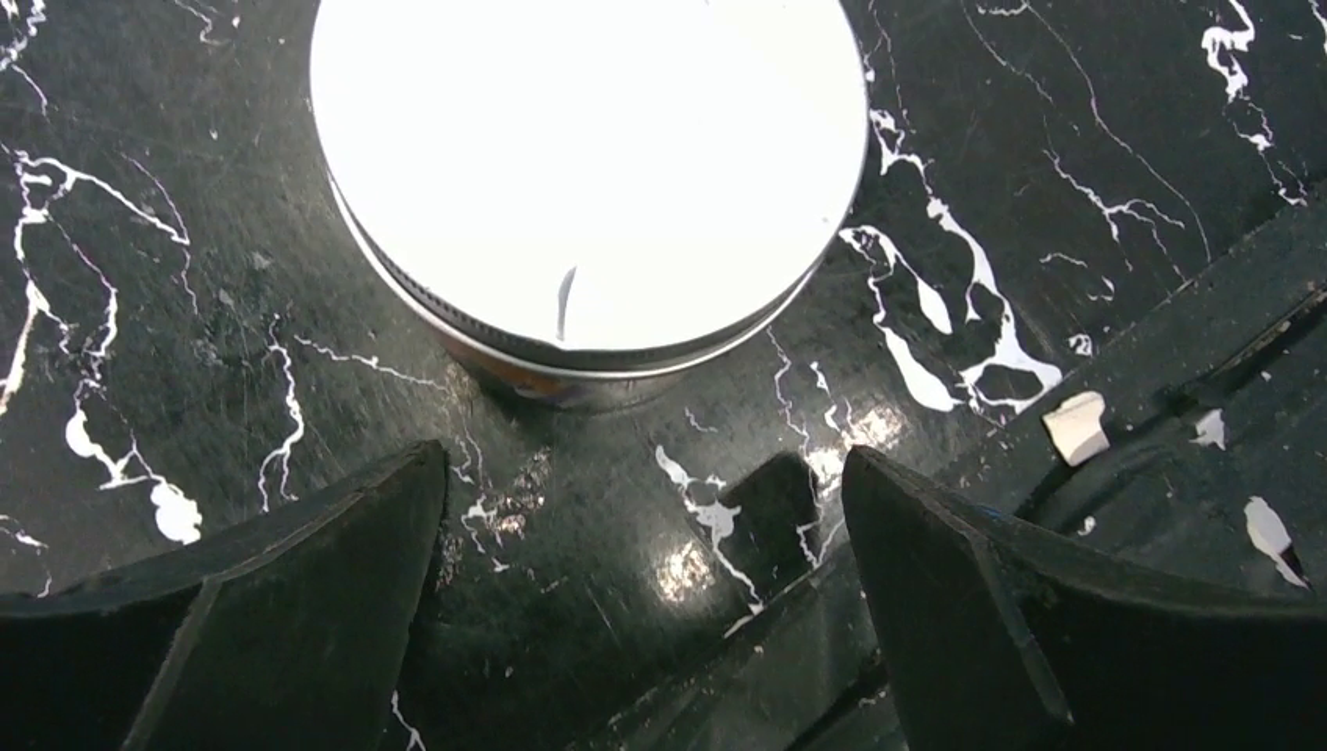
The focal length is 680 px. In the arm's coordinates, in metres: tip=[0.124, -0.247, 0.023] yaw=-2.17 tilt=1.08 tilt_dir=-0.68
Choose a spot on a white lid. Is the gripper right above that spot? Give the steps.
White lid: at (589, 172)
Where the gripper would land: (635, 465)
Gap right in the picture ~ -0.014 m
Gap up in the picture ~ 0.035 m
Picture right, in the arm's axes = (cos(yaw), sin(yaw)) = (cos(-2.17), sin(-2.17)) = (-0.564, -0.826)
Picture up, in the arm's axes = (-sin(yaw), cos(yaw)) = (0.826, -0.564)
Move = gap right * picture right + gap up * picture up = -0.014 * (-0.564, -0.826) + 0.035 * (0.826, -0.564) = (0.037, -0.008) m
Target = tip + move = (0.124, -0.247) + (0.037, -0.008) = (0.161, -0.255) m
Length of the move = sqrt(0.037**2 + (-0.008)**2) = 0.038 m
Lined up (within 0.02 m)? 0.038 >= 0.02, so no
